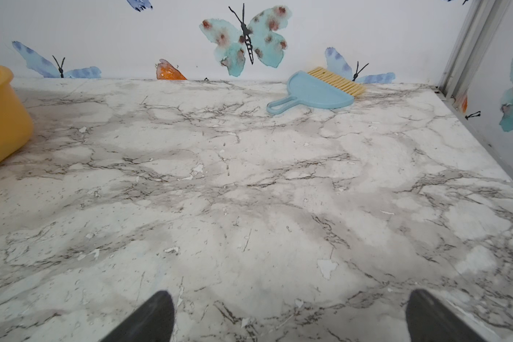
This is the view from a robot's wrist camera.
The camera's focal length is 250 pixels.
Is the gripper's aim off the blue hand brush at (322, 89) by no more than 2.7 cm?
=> no
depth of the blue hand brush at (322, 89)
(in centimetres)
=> 39.0
